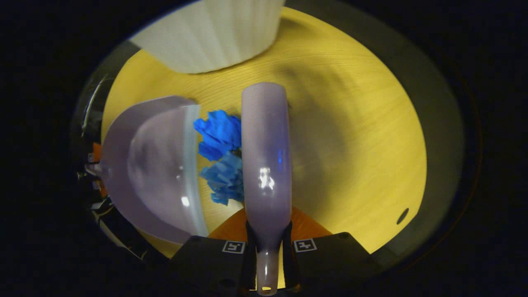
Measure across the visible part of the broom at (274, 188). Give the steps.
Physical size ≈ 3.6 cm
Endpoints: (244, 190), (291, 188)
Apparent size = √((291 - 244)² + (190 - 188)²) = 47 px
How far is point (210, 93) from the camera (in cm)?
17.1
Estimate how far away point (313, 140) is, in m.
0.166
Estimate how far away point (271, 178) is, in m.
0.090
